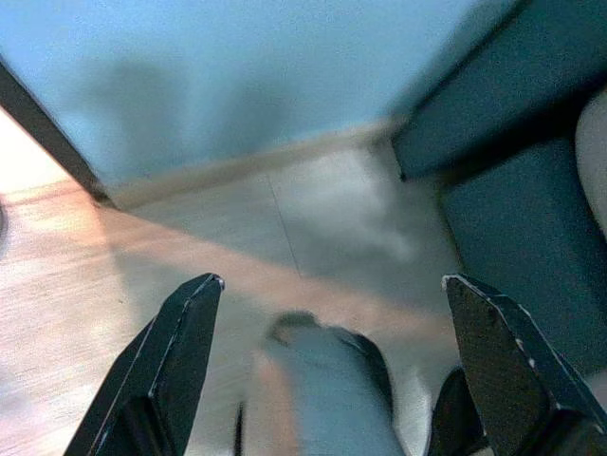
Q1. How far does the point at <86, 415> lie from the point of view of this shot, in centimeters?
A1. 6.3cm.

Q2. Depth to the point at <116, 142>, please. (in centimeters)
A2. 40.2cm.

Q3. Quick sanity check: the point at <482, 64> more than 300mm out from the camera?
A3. Yep.

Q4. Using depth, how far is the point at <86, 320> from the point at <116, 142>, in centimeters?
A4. 26.3cm.

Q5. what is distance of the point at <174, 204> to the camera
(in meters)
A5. 0.587m.

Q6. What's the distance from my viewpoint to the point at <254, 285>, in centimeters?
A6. 58.7cm.

